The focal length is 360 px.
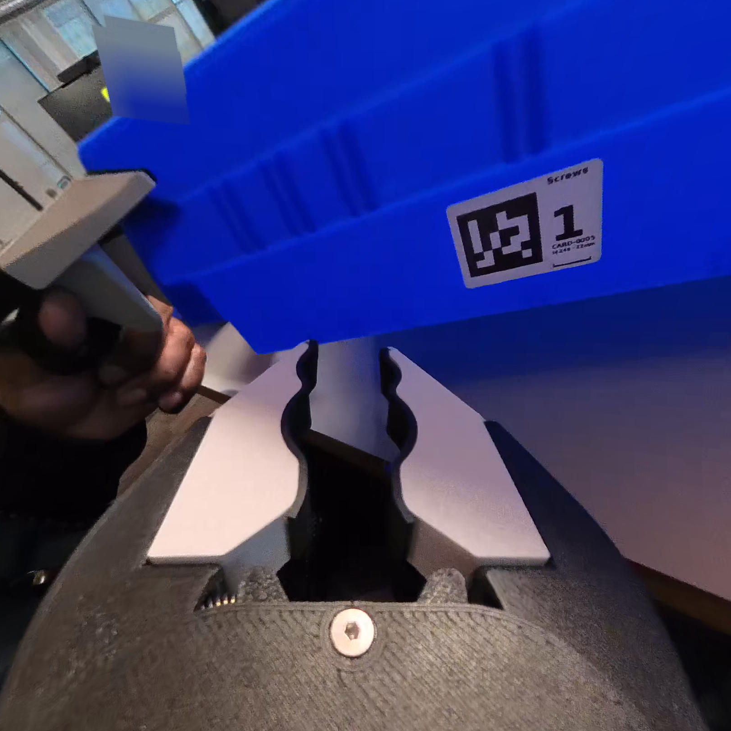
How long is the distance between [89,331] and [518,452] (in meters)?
0.19

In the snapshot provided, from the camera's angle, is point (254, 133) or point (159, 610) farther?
point (254, 133)

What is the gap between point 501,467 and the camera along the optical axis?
3.25 inches

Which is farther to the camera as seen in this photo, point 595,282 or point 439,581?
point 595,282

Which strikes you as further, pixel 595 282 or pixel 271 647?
pixel 595 282

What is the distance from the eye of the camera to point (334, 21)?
8.9 centimetres

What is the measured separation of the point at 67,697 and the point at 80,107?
6.53 meters

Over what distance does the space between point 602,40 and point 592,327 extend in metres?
0.10

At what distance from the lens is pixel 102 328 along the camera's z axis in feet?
0.56

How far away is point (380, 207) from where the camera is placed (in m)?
0.12

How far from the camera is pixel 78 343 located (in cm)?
16.3

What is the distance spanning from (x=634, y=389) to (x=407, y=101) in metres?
0.12

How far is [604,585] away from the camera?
6.0 centimetres

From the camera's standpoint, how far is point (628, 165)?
104mm

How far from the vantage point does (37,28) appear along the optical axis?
5008mm

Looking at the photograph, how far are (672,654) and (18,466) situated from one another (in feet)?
1.10

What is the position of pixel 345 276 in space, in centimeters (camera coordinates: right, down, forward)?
(-0.8, -3.5, 14.8)

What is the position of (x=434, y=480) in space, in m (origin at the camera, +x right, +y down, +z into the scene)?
(0.015, 0.025, 0.078)

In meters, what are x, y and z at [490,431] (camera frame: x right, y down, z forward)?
(0.032, 0.017, 0.093)

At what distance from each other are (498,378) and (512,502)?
9.6cm

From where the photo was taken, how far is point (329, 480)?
18.9 centimetres
